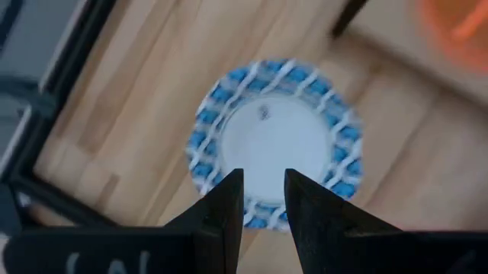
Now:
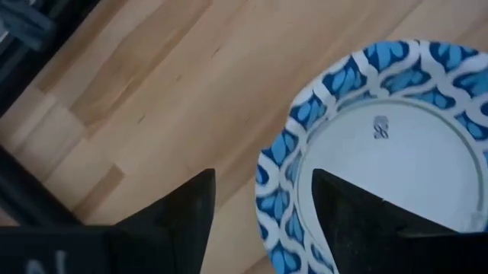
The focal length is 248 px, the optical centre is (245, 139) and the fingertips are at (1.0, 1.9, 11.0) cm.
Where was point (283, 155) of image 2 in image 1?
[197, 144]
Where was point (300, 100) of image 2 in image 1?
[199, 110]
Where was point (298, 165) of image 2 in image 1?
[216, 146]
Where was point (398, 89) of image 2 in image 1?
[258, 90]
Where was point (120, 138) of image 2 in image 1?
[112, 156]
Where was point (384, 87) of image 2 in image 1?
[249, 91]
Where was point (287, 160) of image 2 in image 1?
[201, 146]
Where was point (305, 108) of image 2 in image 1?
[203, 114]
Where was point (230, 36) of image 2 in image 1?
[161, 80]
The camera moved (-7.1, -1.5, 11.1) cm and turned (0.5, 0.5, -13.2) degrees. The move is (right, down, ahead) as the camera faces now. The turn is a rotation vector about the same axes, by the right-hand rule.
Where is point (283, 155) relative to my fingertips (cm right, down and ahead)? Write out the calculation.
Same point in image 1: (197, 144)
Lens distortion: small
Corrected for the turn = (197, 144) rotated by (-0.5, -0.5, 13.2) degrees = (195, 135)
Parallax in x = 195 - 283 = -88 px
Pixels from centre = 195 - 245 = -50 px
Depth = (focal length * move right - pixels from centre * move ahead) / parallax = (248 * (-7.1) - (-50) * 11.1) / (-88) = (-1760.8 - (-555)) / (-88) = -1205.8 / (-88) = 13.7 cm
Right of the camera = (x - centre x) * depth / focal length = (283 - 245) * 13.7 / 248 = 2.1 cm
Down from the camera = (y - centre y) * depth / focal length = (155 - 139) * 13.7 / 248 = 0.9 cm
From the fingertips = (right, down, depth) - fingertips = (2.1, 0.9, 13.7) - (1.0, 1.9, 11.0) = (1.1, -1.0, 2.7) cm
Would the fingertips close on that exact spot? no
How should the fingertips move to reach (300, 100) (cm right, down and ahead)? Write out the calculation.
Same point in image 1: (199, 110)
Lens distortion: small
Corrected for the turn = (199, 110) rotated by (-0.5, -0.5, 13.2) degrees = (204, 102)
Parallax in x = 204 - 300 = -96 px
Pixels from centre = 204 - 245 = -41 px
Depth = (focal length * move right - pixels from centre * move ahead) / parallax = (248 * (-7.1) - (-41) * 11.1) / (-96) = (-1760.8 - (-455.1)) / (-96) = -1305.7 / (-96) = 13.6 cm
Right of the camera = (x - centre x) * depth / focal length = (300 - 245) * 13.6 / 248 = 3.0 cm
Down from the camera = (y - centre y) * depth / focal length = (100 - 139) * 13.6 / 248 = -2.1 cm
From the fingertips = (right, down, depth) - fingertips = (3.0, -2.1, 13.6) - (1.0, 1.9, 11.0) = (2.0, -4.0, 2.6) cm
Would the fingertips close on that exact spot? no
